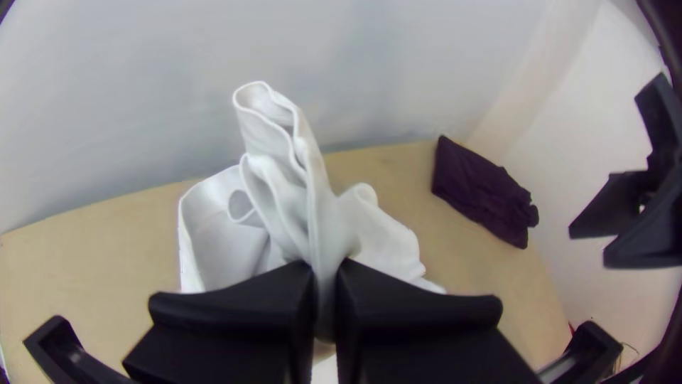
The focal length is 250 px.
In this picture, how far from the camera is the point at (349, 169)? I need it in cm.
About 42.7 centimeters.
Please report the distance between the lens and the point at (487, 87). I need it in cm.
About 60.9 centimeters.
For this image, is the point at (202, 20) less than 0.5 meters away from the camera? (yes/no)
Yes.
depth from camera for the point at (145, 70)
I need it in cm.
About 21.5 centimeters.
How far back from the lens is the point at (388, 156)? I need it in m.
About 0.474 meters.
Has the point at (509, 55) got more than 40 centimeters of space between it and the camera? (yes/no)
Yes.
